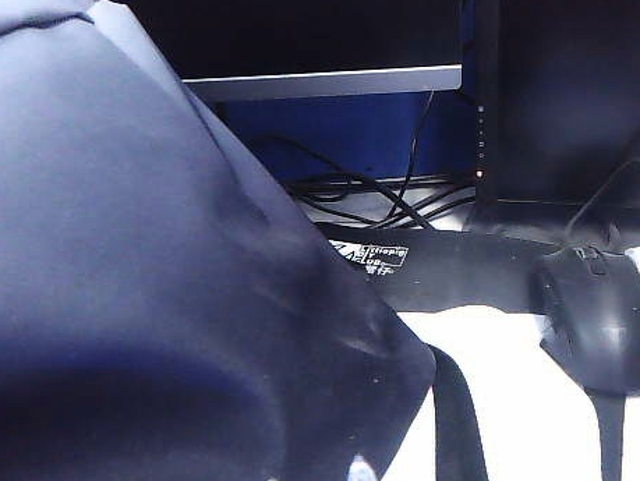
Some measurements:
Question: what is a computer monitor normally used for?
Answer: it's used to display images and text from a computer.

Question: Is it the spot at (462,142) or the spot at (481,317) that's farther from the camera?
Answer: The spot at (462,142).

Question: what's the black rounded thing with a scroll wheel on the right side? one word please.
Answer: mouse

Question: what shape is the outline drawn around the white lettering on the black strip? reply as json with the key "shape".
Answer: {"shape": "rectangle"}

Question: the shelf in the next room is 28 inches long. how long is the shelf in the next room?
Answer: 28 inches

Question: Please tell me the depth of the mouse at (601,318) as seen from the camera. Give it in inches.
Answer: 13.5 inches.

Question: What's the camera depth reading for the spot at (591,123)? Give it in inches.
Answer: 16.5 inches.

